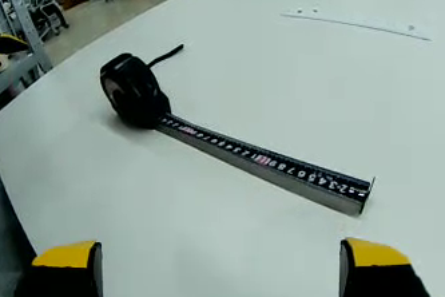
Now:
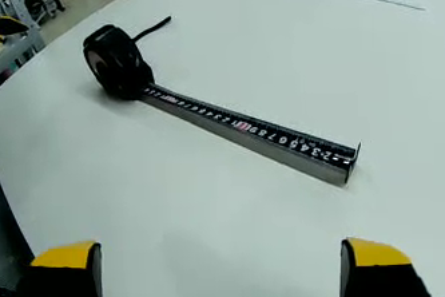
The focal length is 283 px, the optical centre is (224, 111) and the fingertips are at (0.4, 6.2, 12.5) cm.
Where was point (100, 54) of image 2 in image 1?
[118, 82]
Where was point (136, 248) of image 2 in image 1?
[143, 266]
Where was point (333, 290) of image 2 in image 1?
[333, 294]
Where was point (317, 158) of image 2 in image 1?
[334, 191]
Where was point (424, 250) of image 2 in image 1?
[430, 270]
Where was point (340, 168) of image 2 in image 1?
[356, 200]
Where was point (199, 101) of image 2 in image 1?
[219, 133]
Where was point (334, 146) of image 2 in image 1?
[350, 179]
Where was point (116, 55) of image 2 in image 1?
[134, 84]
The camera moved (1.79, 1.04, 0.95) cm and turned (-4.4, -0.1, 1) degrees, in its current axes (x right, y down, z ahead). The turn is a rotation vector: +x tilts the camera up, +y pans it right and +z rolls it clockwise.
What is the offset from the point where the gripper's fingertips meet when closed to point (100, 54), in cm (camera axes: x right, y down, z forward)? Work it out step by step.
Same point in image 1: (118, 82)
Lens distortion: too large to triangulate
Estimated depth ≈ 30.2 cm
Right of the camera ≈ -14.3 cm
Down from the camera ≈ -6.7 cm
From the fingertips = (right, down, depth) − fingertips = (-14.3, -6.7, 30.2) − (0.4, 6.2, 12.5) = (-14.7, -12.9, 17.7) cm
Between the fingers? no
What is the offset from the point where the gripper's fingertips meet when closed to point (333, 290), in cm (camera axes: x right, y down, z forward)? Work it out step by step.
Same point in image 1: (333, 294)
Lens distortion: too large to triangulate
Estimated depth ≈ 14.1 cm
Right of the camera ≈ 6.8 cm
Down from the camera ≈ 11.2 cm
From the fingertips = (right, down, depth) − fingertips = (6.8, 11.2, 14.1) − (0.4, 6.2, 12.5) = (6.4, 5.0, 1.6) cm
Between the fingers? no
